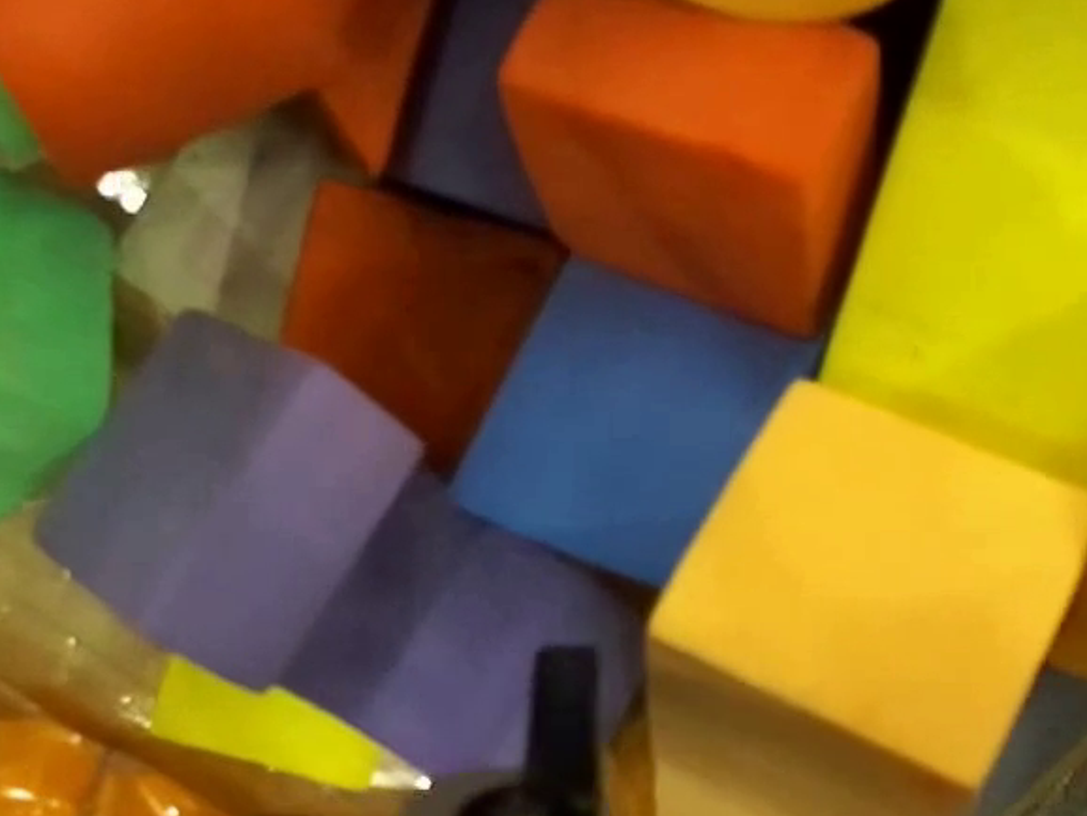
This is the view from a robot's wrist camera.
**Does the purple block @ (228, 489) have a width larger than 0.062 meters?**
No

